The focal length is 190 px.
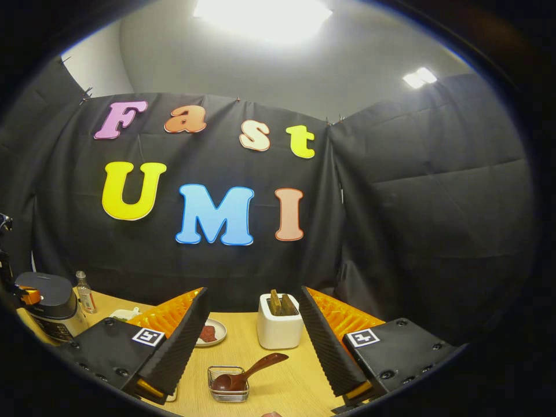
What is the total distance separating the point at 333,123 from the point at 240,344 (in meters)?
1.653

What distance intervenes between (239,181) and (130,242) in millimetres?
643

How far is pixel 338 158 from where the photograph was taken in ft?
3.912

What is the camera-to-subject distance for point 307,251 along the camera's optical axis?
1009 mm

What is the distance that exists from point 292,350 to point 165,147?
1.125 meters

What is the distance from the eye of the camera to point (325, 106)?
165.9 cm

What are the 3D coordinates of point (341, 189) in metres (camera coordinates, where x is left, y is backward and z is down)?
(-0.401, -1.127, -0.134)

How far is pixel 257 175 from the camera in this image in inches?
38.49

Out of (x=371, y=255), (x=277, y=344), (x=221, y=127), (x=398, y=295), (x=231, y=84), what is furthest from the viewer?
(x=231, y=84)

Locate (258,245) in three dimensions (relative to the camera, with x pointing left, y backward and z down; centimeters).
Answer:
(9.6, -90.2, 20.6)

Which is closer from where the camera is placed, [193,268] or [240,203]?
[193,268]

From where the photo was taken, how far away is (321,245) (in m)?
1.018

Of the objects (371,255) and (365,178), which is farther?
(365,178)

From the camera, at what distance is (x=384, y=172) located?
0.845 m

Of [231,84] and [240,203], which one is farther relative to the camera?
[231,84]

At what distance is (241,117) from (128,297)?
1.303 meters

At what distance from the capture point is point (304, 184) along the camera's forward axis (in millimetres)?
1093

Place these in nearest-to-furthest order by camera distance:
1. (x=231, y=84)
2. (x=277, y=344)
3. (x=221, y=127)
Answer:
(x=277, y=344) → (x=221, y=127) → (x=231, y=84)

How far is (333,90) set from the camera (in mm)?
1584

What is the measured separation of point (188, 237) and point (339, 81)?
7.437ft

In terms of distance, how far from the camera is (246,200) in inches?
36.01

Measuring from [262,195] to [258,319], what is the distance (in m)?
0.666

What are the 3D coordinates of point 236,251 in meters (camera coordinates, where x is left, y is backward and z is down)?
(0.194, -0.852, 0.233)
